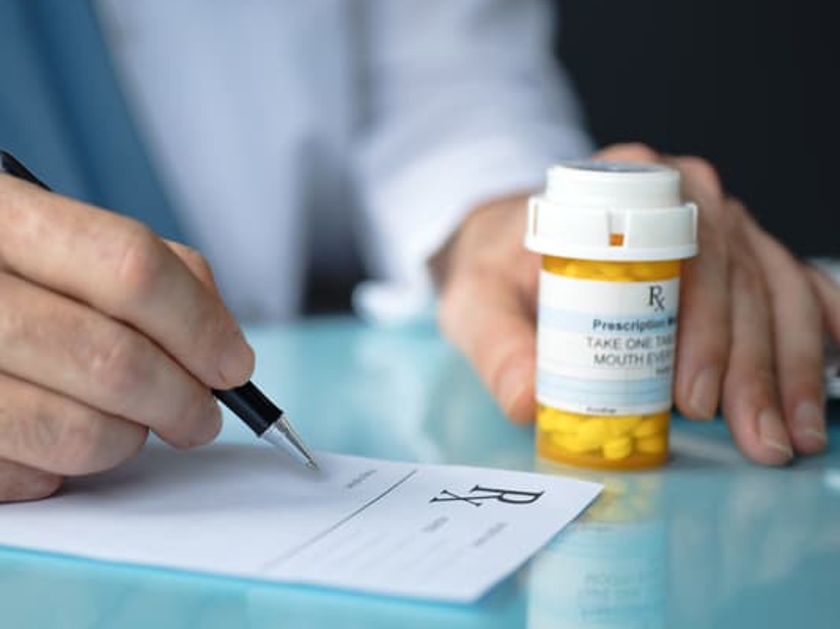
Measured across, the orange pill bottle at (x=607, y=308) comes to 35 millimeters.
At full length, the orange pill bottle at (x=607, y=308) measures close to 77 millimeters.
The longest side of the white child-proof cap is approximately 43 millimeters.
The depth at the orange pill bottle at (x=607, y=308) is 498 millimeters.
